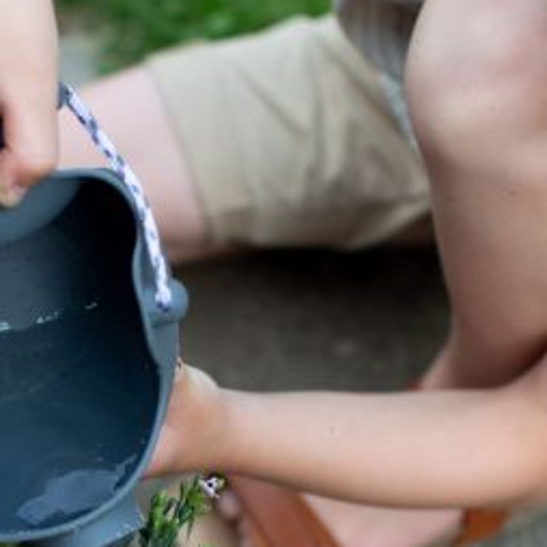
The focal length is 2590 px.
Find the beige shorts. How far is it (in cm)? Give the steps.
Position in the image: (293, 141)
Opposite edges: (164, 52), (429, 235)
Size in the image = sqrt((429 - 164)^2 + (235 - 52)^2) = 322 px
Physical size ≈ 17.4 cm
Depth = focal length * physical size / size in the image = 2590 * 17.4 / 322 = 140.0 cm
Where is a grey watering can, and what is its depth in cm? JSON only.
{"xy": [22, 352], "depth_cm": 105.5}
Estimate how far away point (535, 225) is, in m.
1.157
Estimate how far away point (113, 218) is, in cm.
103.3
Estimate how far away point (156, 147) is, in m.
1.400
